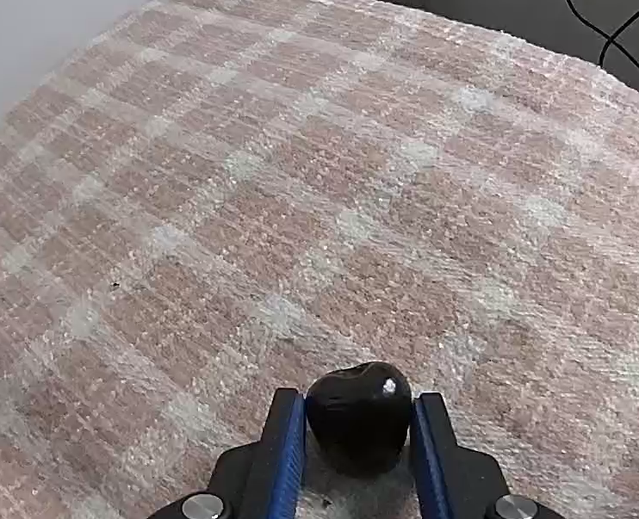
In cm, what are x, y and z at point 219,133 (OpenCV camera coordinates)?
(-3.9, -4.8, 19.8)

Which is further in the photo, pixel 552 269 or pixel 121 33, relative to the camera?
pixel 121 33

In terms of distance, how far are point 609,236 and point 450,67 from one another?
0.330ft

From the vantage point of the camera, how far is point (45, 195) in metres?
0.192

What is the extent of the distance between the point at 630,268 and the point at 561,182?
4.0cm

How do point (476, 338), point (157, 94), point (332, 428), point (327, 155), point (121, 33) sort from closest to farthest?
point (332, 428) → point (476, 338) → point (327, 155) → point (157, 94) → point (121, 33)

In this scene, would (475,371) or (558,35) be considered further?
(558,35)

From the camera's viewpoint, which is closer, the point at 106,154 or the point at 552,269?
the point at 552,269

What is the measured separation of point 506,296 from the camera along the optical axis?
14.6 cm

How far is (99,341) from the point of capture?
15.1 cm

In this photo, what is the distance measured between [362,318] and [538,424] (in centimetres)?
5.6

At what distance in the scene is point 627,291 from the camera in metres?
0.142

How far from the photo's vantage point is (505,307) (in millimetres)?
144

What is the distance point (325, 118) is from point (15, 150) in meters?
0.145

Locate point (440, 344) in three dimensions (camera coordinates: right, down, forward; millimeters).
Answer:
(33, 23, 140)

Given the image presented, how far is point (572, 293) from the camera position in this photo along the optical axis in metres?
0.144

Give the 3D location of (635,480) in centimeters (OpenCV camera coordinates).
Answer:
(8.0, 5.7, 11.0)

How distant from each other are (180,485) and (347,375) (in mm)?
53

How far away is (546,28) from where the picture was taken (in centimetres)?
44.0

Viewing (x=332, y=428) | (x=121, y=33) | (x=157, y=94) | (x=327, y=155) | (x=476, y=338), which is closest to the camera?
(x=332, y=428)

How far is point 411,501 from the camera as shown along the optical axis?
0.384 ft

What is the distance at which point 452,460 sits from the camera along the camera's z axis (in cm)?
9.1

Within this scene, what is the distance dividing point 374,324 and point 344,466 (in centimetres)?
4.1
